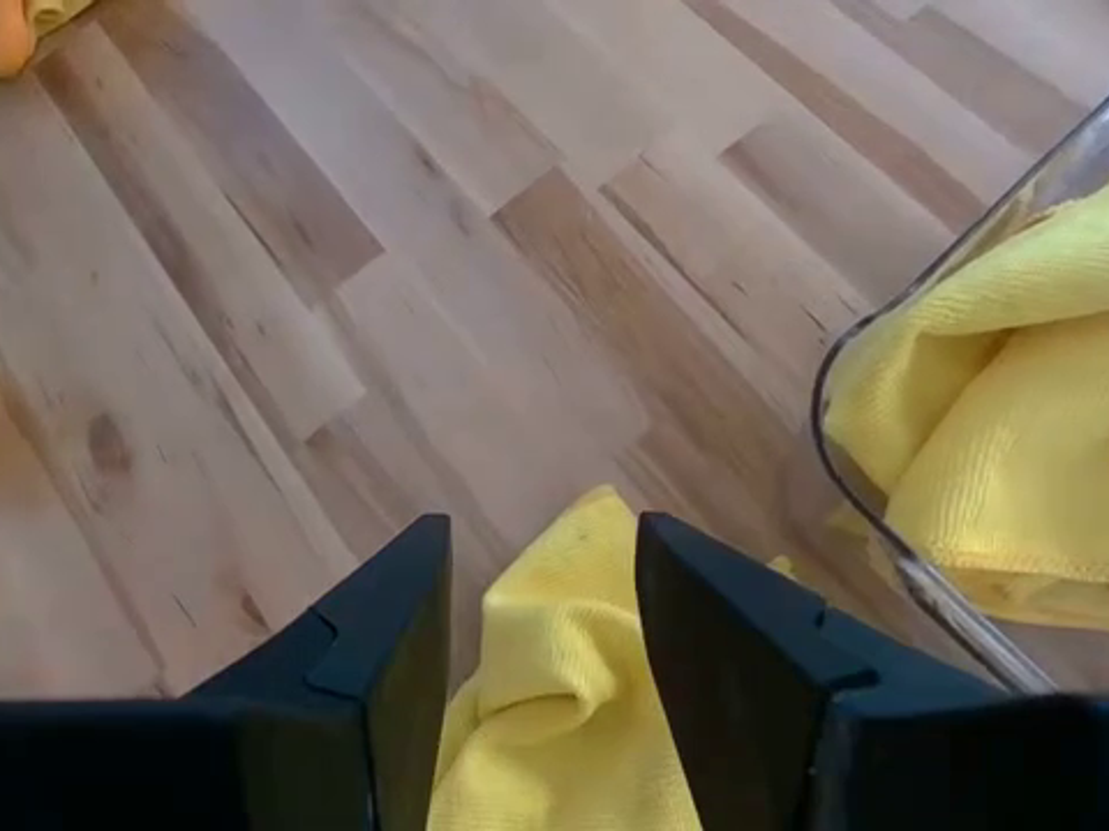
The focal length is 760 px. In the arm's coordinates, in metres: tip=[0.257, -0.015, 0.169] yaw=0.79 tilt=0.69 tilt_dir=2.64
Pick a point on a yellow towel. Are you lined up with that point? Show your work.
Yellow towel: pixel (583, 543)
Where the gripper would land, going straight down: (613, 601)
Gap right in the image ≈ -0.011 m
Gap up in the image ≈ 0.023 m
Image right, in the arm's axes = (cos(yaw), sin(yaw)) = (cos(0.79), sin(0.79)) = (0.704, 0.710)
Image up, in the arm's axes = (-sin(yaw), cos(yaw)) = (-0.710, 0.704)
Move = gap right * image right + gap up * image up = -0.011 * (0.704, 0.710) + 0.023 * (-0.710, 0.704) = (-0.024, 0.008) m
New position = tip + move = (0.257, -0.015) + (-0.024, 0.008) = (0.233, -0.007) m
Distance to move = sqrt((-0.024)^2 + 0.008^2) = 0.025 m
Lined up (within 0.02 m)? 0.025 >= 0.02, so no
